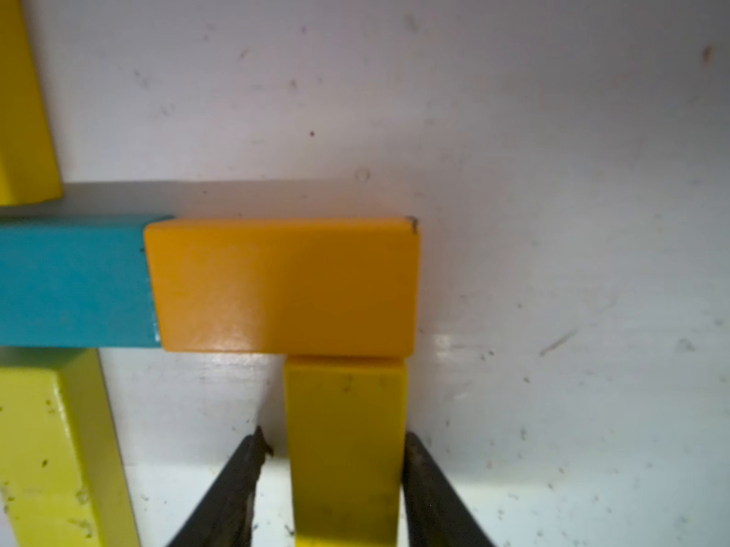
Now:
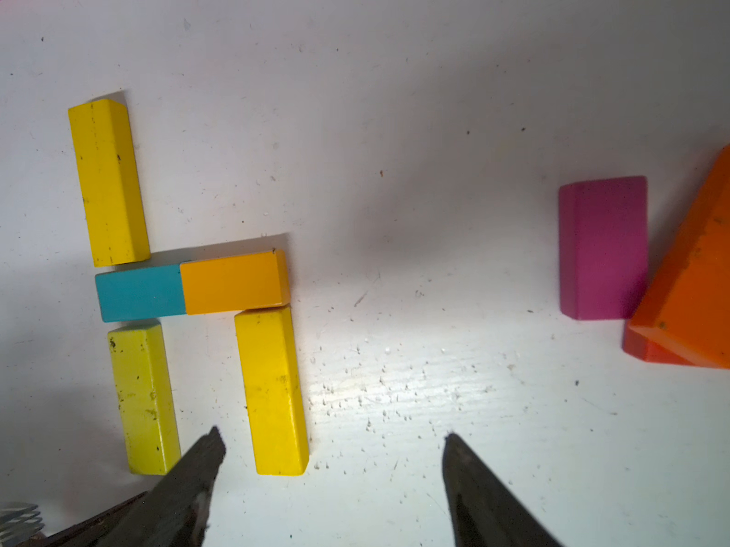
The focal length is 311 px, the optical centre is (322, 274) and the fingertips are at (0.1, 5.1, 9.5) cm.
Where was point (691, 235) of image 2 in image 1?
out of view
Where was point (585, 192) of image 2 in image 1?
out of view
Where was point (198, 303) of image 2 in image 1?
[193, 329]
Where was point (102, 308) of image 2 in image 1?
out of view
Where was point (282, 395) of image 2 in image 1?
[378, 526]
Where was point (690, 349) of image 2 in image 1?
out of view
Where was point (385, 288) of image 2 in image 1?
[619, 328]
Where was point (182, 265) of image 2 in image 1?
[151, 230]
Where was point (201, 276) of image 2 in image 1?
[203, 263]
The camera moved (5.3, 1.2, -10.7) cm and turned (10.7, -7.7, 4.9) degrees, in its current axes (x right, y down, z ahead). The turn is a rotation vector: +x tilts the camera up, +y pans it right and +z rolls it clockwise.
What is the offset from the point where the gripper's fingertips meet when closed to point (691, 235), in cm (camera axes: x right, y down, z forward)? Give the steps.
Same point in image 1: out of view, so can't triangulate
Depth ≈ 13.2 cm
Right of the camera = (x − centre x) × depth / focal length = (691 − 322) × 13.2 / 311 = 15.7 cm
Down from the camera = (y − centre y) × depth / focal length = (235 − 274) × 13.2 / 311 = -1.7 cm
From the fingertips = (right, down, depth) − fingertips = (15.7, -1.7, 13.2) − (0.1, 5.1, 9.5) = (15.6, -6.8, 3.7) cm
If I closed now, would that point be between the fingertips? no
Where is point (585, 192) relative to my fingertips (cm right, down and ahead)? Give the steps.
Same point in image 1: out of view, so can't triangulate
Depth ≈ 14.0 cm
Right of the camera ≈ 11.9 cm
Down from the camera ≈ -3.5 cm
From the fingertips = (right, down, depth) − fingertips = (11.9, -3.5, 14.0) − (0.1, 5.1, 9.5) = (11.8, -8.6, 4.5) cm
If I closed now, would that point be between the fingertips? no
